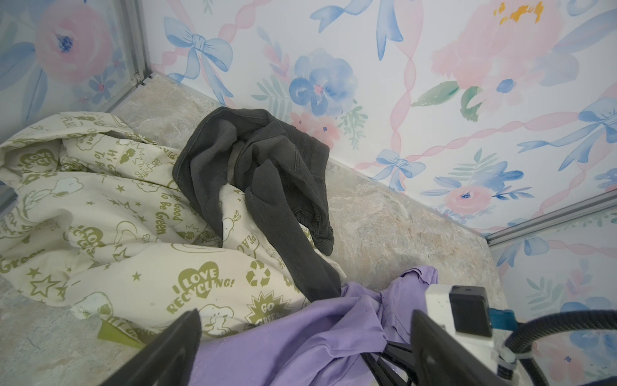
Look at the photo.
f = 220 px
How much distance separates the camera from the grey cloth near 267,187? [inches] Around 12.4 inches.
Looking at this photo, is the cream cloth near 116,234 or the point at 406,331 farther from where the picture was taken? I'd go with the point at 406,331.
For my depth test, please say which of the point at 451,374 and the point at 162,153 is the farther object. The point at 162,153.
